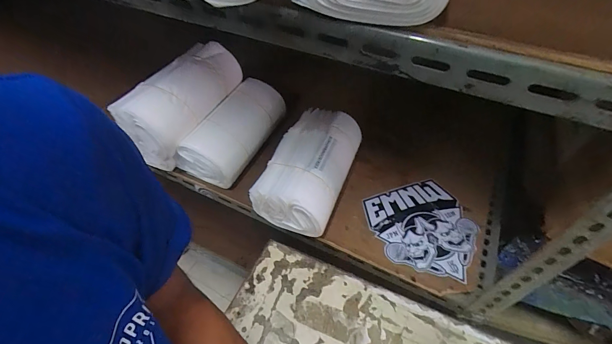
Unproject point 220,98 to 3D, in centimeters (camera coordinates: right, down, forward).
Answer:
(-18.8, -16.1, 69.0)

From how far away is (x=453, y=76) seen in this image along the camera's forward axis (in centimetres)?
28.6

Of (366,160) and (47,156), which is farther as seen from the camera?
(366,160)

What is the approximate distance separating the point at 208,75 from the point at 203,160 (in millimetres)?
189

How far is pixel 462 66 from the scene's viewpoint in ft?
0.911

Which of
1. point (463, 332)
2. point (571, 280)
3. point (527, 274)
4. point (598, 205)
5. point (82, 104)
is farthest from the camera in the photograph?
point (571, 280)

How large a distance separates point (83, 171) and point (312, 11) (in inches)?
9.55

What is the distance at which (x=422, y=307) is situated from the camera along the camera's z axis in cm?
54.2

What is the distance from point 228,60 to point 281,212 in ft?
1.137

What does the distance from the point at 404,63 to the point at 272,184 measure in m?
0.311

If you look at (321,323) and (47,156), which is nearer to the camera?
(47,156)

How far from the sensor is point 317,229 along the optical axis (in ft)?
1.804

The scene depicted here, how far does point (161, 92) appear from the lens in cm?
58.1

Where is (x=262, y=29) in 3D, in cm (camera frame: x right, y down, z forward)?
(-4.8, -15.5, 34.2)

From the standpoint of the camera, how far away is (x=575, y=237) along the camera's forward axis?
336 millimetres

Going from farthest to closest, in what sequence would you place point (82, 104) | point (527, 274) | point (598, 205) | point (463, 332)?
point (463, 332), point (527, 274), point (598, 205), point (82, 104)

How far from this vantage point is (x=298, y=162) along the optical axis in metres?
0.562

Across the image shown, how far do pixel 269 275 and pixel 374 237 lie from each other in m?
0.206

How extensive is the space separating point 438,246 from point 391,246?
86 millimetres

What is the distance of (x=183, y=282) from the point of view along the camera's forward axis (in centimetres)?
36.8

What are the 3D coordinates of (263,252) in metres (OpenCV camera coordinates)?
(-0.080, 0.154, 0.601)

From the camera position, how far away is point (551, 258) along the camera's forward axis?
1.212 ft

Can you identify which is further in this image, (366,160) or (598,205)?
(366,160)
